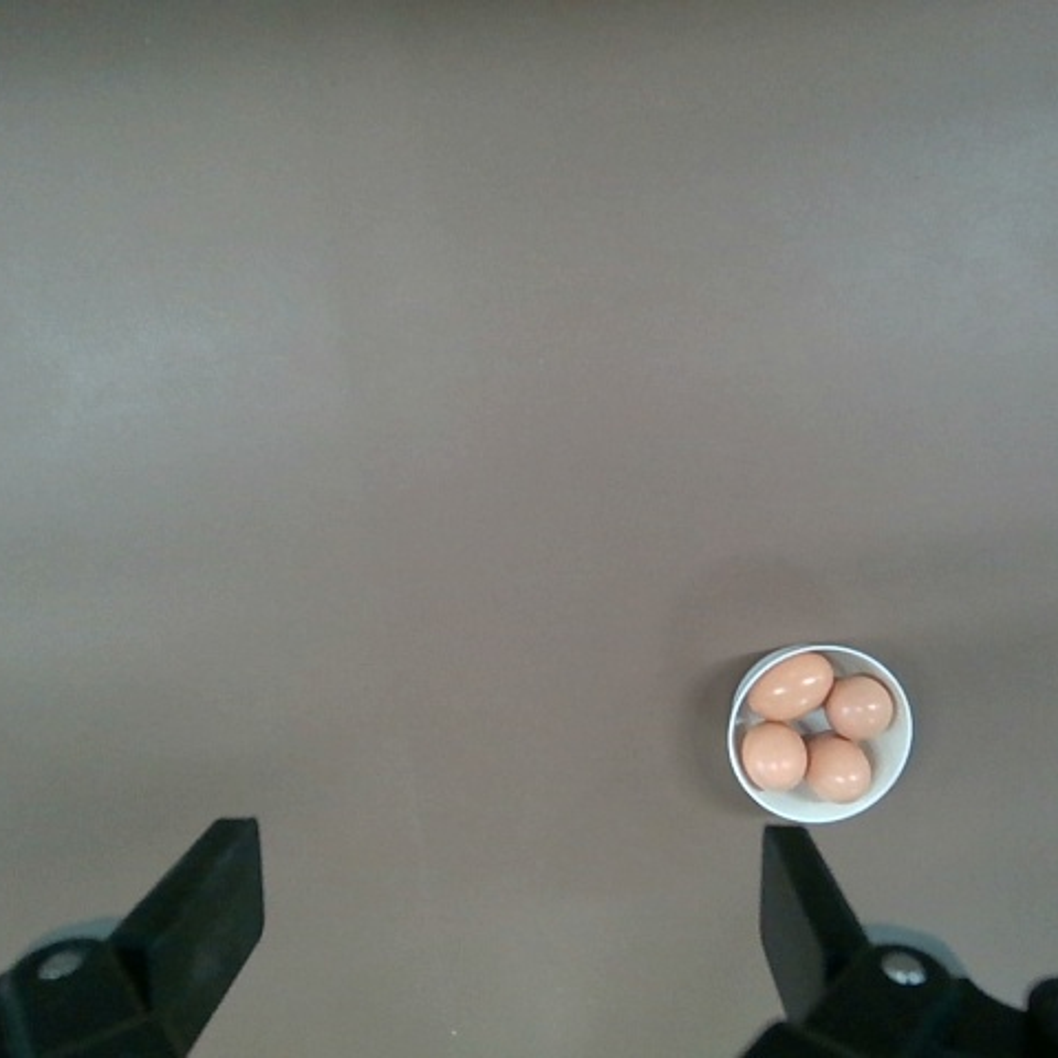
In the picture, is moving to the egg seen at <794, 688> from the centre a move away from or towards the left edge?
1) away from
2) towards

1

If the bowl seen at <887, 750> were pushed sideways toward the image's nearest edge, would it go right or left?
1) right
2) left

1

